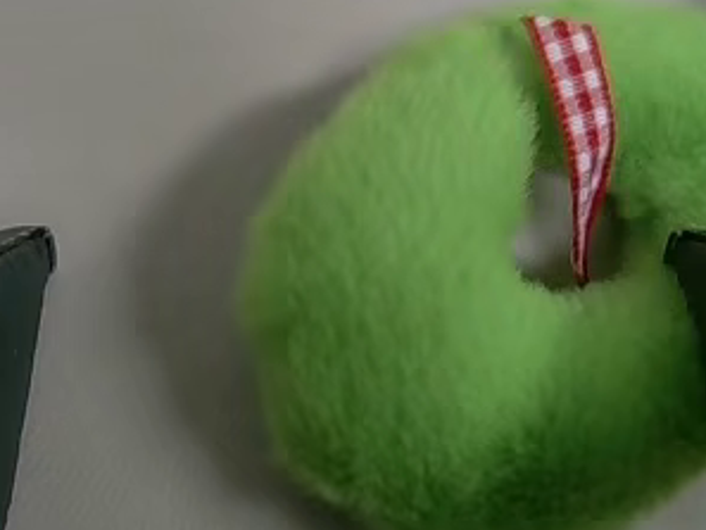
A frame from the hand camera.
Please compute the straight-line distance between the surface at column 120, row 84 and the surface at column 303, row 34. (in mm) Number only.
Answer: 26
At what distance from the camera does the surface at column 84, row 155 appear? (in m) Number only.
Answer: 0.114
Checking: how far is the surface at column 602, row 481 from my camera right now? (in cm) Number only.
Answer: 9.5
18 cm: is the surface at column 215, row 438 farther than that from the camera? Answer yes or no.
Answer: no
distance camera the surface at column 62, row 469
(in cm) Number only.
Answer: 9.9
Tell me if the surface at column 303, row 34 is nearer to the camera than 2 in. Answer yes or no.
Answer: no
